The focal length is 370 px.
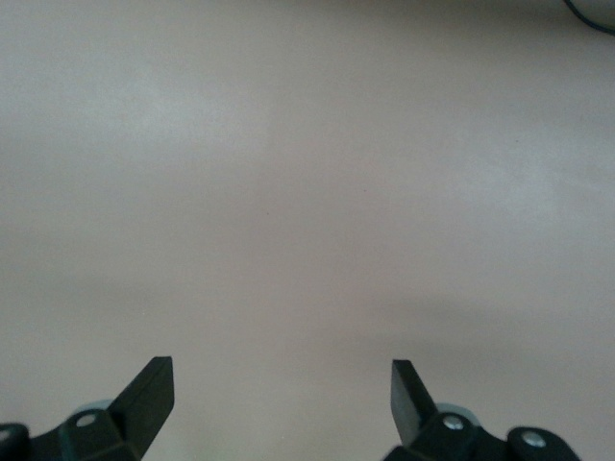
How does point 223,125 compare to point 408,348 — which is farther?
point 408,348

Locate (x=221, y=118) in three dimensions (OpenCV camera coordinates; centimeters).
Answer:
(-13.5, -17.3, 56.5)

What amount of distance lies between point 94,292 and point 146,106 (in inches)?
12.18

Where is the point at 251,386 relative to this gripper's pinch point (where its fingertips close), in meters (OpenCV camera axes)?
(-0.087, 0.198, 0.453)

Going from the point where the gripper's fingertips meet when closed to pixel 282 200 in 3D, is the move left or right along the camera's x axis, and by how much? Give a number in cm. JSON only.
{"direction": "left", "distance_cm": 3.1}

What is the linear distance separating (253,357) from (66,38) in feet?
1.869

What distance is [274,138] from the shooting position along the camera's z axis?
0.568 metres

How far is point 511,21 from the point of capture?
1.789ft

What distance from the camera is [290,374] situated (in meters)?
0.614

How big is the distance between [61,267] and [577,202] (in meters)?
0.825

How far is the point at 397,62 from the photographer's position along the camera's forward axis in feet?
1.817

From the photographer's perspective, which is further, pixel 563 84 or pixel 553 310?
pixel 553 310

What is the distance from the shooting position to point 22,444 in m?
0.102

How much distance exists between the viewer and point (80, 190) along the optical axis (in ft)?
1.902

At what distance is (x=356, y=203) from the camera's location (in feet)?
1.902

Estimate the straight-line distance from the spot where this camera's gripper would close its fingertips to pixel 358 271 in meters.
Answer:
0.438

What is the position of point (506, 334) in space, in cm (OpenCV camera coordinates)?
(32.2, 16.8, 60.3)

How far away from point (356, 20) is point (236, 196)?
12.52 inches

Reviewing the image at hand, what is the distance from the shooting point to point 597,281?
592 millimetres

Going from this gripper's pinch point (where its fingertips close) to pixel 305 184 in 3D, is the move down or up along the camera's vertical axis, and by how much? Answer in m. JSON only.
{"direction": "up", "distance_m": 0.133}

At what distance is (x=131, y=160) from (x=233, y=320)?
298 millimetres

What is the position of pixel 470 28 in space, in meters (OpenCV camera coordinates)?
(0.238, -0.303, 0.547)

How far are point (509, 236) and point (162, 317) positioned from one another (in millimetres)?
571

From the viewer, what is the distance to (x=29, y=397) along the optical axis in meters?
0.622

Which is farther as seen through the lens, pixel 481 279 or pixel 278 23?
pixel 481 279
